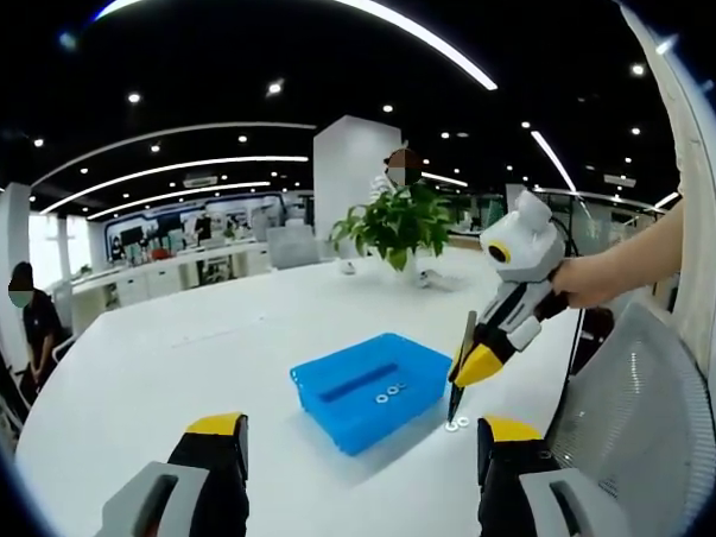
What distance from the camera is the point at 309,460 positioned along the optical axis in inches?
7.50

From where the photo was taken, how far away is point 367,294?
0.734 m

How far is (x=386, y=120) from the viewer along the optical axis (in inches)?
122.22

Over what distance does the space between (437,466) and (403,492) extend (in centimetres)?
4.5

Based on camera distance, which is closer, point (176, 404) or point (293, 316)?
point (176, 404)

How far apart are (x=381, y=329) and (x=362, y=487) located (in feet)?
1.135

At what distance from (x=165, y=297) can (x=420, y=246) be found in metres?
0.984

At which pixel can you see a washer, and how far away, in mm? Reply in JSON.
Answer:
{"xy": [455, 424], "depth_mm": 227}

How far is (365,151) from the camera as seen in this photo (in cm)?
287.9

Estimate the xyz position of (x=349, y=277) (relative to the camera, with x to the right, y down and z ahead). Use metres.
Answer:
(-0.031, 0.034, 0.954)

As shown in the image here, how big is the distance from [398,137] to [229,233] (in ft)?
11.024

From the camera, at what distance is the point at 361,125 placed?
281.8cm

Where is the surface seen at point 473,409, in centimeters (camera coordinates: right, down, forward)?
(14.1, 16.8, 24.7)

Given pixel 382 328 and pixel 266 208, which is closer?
pixel 382 328

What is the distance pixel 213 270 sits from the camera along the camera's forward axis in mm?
4083

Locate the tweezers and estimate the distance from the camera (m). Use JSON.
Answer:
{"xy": [468, 335], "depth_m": 0.230}

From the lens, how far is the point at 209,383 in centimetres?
31.0

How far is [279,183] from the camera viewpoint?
4863 mm

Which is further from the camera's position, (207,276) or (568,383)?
(207,276)
